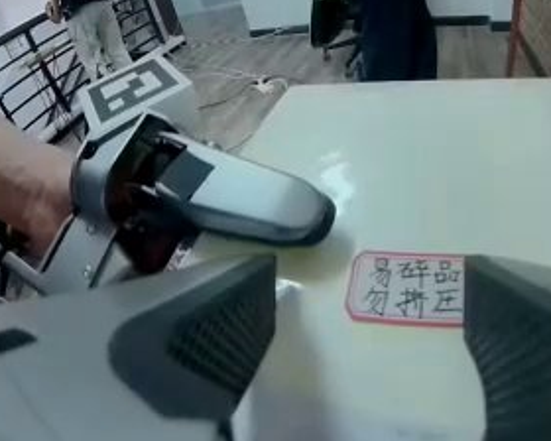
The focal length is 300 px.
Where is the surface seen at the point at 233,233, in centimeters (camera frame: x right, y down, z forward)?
(-1.8, 0.6, 13.8)

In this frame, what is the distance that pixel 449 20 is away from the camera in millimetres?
1821

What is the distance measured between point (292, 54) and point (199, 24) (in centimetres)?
220.9

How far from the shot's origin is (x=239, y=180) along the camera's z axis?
0.132 meters

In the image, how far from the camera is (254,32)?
2.779 metres

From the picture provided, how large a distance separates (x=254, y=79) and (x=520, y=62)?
1973 mm

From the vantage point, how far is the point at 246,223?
0.418ft

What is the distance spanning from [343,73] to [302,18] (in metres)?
1.161

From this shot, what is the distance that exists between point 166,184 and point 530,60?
227.5 centimetres

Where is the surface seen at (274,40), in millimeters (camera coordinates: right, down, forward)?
(-86, -1697, 2532)

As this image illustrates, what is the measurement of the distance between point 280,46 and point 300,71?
2.135 ft

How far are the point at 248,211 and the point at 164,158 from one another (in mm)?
66

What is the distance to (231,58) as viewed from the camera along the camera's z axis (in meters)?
2.536

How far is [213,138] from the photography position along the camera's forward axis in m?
1.777

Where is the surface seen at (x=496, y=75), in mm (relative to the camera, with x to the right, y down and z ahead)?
(1359, -819, 1333)

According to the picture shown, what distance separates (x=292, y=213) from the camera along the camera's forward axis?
4.80 inches

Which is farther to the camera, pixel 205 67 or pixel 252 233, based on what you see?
pixel 205 67

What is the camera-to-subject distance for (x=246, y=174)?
0.433 feet

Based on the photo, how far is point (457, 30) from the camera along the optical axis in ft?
5.873
